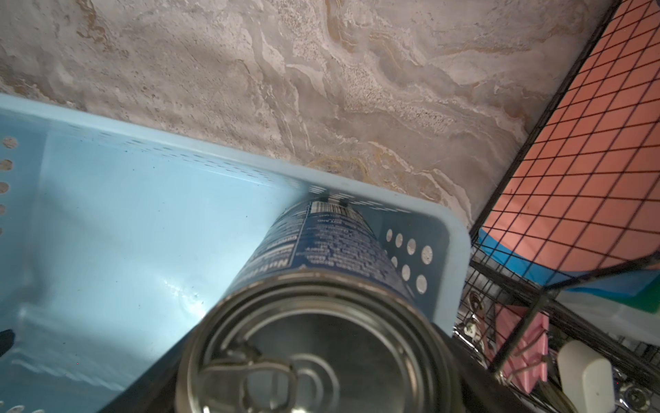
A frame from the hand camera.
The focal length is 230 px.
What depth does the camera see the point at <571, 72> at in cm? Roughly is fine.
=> Roughly 19 cm
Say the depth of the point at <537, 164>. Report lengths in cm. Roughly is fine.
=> Roughly 18 cm
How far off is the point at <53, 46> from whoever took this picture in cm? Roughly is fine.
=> Roughly 18 cm
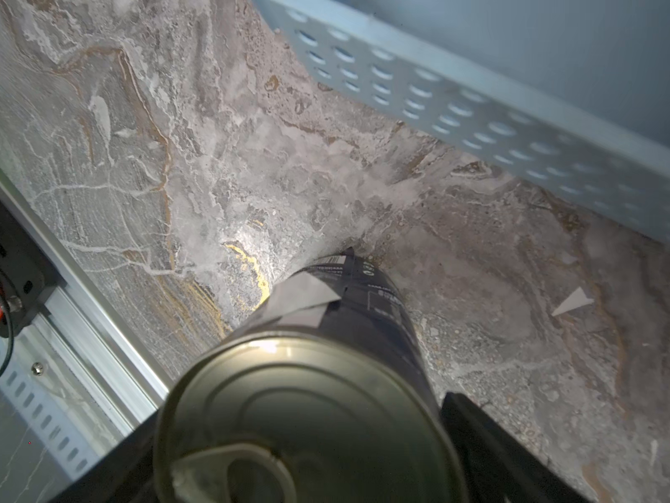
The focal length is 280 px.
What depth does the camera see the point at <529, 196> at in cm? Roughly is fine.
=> Roughly 15 cm
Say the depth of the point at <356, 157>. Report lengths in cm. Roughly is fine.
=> Roughly 16 cm
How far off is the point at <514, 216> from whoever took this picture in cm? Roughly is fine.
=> Roughly 15 cm
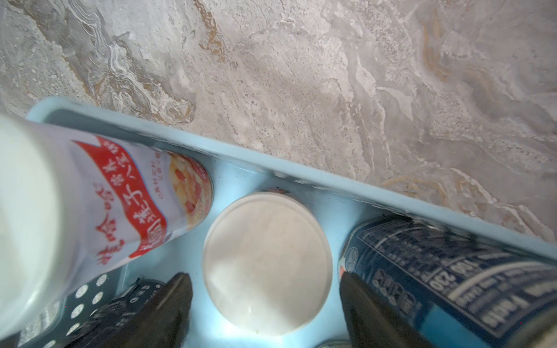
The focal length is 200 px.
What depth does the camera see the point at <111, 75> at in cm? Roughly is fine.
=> Roughly 19 cm
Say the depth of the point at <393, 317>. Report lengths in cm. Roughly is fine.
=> Roughly 6 cm
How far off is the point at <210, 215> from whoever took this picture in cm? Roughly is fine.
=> Roughly 18 cm
